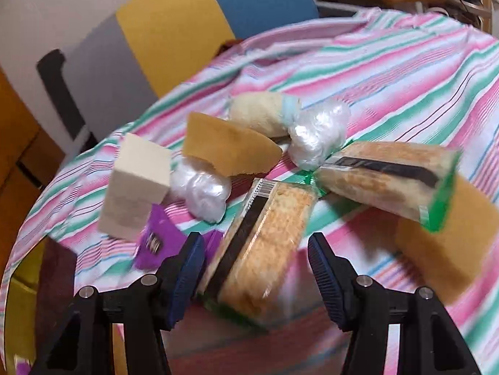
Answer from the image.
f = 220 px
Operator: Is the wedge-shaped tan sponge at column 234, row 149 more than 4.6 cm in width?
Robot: No
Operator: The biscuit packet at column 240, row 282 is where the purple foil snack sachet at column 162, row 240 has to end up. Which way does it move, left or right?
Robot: right
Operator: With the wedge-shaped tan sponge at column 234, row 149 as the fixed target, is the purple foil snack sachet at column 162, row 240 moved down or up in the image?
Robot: up
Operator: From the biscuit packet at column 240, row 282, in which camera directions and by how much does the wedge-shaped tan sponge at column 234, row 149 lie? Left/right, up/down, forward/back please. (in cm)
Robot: 0.5 to the left / 7.8 up / 2.8 forward
